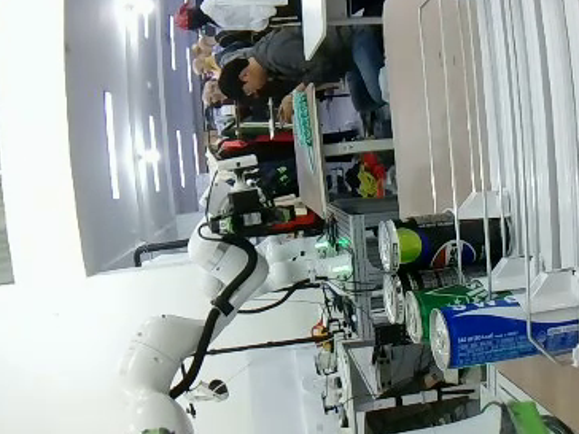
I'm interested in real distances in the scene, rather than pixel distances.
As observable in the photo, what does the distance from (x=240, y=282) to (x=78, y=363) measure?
13.213 ft

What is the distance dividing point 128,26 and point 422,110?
601.7 centimetres

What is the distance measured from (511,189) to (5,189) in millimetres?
4778

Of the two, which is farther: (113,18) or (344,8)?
(113,18)

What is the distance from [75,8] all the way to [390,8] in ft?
14.93

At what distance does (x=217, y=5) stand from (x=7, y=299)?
10.409ft

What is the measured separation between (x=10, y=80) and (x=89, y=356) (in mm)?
2459

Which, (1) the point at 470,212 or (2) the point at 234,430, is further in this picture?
(2) the point at 234,430

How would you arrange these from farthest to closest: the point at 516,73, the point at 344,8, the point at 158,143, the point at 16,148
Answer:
the point at 158,143 → the point at 16,148 → the point at 344,8 → the point at 516,73

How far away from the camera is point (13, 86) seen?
450.3cm

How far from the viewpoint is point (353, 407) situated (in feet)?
8.59

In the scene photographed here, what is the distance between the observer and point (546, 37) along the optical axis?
47.3 cm

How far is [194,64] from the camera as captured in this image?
6.92 m

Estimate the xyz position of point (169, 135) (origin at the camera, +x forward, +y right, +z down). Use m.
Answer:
(7.566, -1.615, -1.094)

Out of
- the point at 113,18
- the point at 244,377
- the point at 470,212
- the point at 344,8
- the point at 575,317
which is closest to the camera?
the point at 575,317

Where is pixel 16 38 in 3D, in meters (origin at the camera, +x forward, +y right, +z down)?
(4.484, -2.393, -1.576)

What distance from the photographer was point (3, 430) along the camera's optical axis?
457.8cm

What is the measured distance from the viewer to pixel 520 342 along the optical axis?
0.43 metres

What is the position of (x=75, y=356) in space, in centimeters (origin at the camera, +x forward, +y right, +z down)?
(461.0, -186.0, 114.5)

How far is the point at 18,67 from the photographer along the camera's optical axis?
4.50 m

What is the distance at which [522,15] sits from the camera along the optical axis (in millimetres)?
515

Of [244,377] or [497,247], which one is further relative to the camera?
[244,377]

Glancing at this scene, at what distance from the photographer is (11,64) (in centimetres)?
449.5
